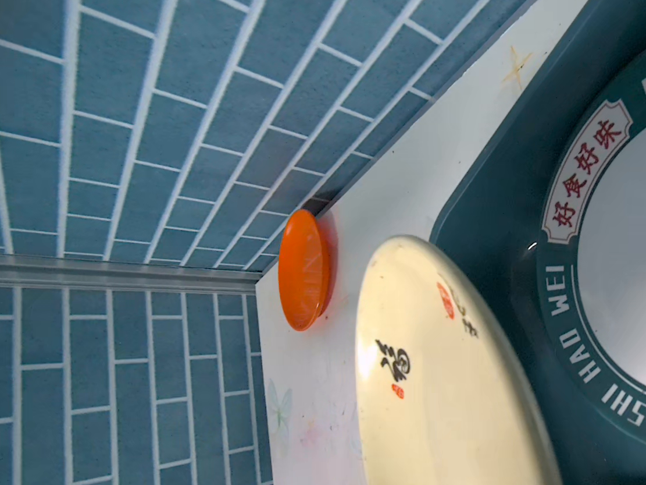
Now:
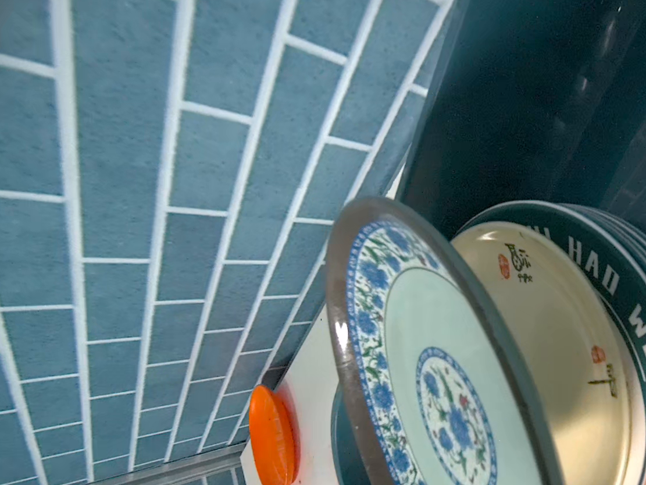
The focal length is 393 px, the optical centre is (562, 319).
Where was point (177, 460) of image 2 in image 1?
[193, 268]
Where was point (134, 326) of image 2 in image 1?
[205, 89]
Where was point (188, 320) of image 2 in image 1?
[258, 105]
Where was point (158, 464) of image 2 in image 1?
[174, 265]
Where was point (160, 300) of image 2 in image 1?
[240, 65]
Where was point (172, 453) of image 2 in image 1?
[191, 258]
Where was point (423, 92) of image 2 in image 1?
out of view
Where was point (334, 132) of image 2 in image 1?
out of view
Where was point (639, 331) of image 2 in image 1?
out of view
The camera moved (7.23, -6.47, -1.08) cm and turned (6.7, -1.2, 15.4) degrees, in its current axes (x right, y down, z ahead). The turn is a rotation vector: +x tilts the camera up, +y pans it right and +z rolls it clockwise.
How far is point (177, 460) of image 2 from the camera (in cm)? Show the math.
Same point in image 1: (193, 268)
Lens distortion: small, but non-square pixels can throw off triangulation
Depth: about 68.4 cm
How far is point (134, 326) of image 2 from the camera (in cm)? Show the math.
Same point in image 1: (205, 89)
Lens distortion: small, but non-square pixels can throw off triangulation
Depth: about 37.8 cm
